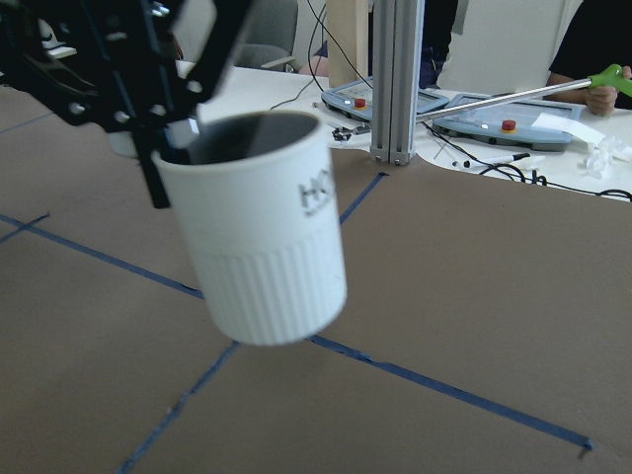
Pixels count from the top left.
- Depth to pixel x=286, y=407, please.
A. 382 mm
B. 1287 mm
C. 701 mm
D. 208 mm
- A.
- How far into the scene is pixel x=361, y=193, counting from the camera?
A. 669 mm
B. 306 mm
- A.
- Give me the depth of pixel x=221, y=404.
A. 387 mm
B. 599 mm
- A.
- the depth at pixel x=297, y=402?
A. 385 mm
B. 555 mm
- A.
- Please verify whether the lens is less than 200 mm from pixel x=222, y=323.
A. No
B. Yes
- A.
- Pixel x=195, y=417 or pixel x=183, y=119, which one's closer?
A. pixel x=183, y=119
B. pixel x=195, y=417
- A.
